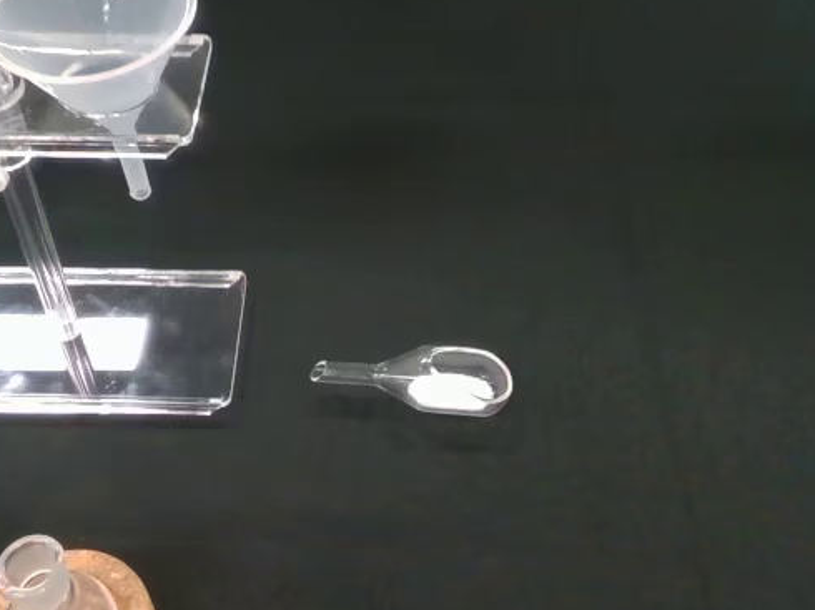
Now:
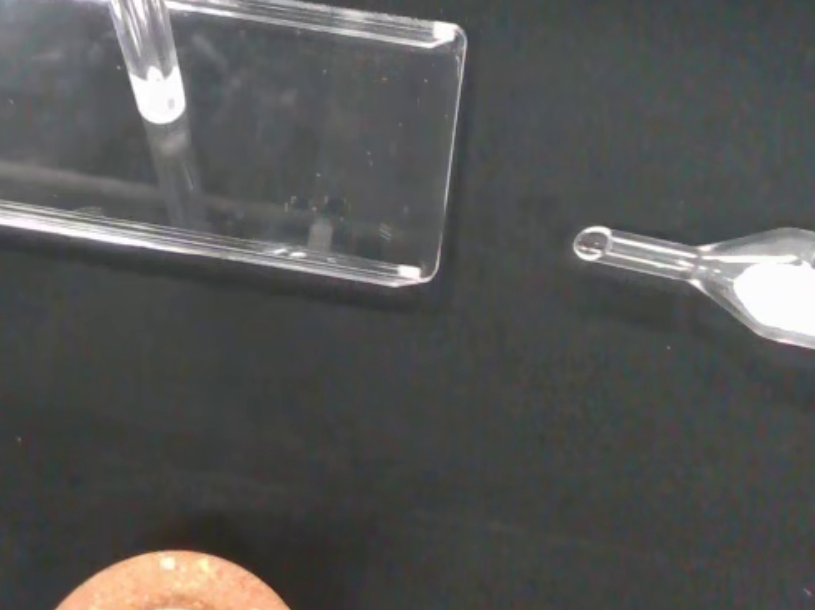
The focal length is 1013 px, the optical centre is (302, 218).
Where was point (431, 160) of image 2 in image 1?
[228, 343]
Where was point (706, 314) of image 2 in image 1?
[396, 406]
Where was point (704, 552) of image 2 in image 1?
[394, 536]
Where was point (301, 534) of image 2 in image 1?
[149, 556]
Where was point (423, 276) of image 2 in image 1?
[221, 404]
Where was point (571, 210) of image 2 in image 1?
[311, 361]
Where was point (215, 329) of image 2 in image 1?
[97, 450]
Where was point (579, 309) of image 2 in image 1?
[317, 413]
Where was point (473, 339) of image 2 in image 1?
[254, 437]
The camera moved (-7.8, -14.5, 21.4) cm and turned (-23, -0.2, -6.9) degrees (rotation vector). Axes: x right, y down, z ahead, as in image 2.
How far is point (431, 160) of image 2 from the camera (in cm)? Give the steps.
Match in image 1: (228, 343)
Lens distortion: small
Without the rotation = (228, 343) rotated by (23, 0.2, 6.9) degrees = (240, -81)
Disparity in y = -81 − 160 = -241 px
Pixels from centre = -81 − 218 = -299 px
Depth = (focal length × move down − pixels from centre × move ahead) ÷ disparity = (1013 × (-14.5) − (-299) × 21.4) ÷ (-241) = (-14688.5 − (-6398.6)) ÷ (-241) = -8289.9 ÷ (-241) = 34.4 cm
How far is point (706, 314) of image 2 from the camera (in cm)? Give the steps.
Match in image 1: (396, 406)
Lens distortion: small
Without the rotation = (396, 406) rotated by (23, 0.2, 6.9) degrees = (402, 5)
Disparity in y = 5 − 314 = -309 px
Pixels from centre = 5 − 218 = -213 px
Depth = (focal length × move down − pixels from centre × move ahead) ÷ disparity = (1013 × (-14.5) − (-213) × 21.4) ÷ (-309) = (-14688.5 − (-4558.2)) ÷ (-309) = -10130.3 ÷ (-309) = 32.8 cm
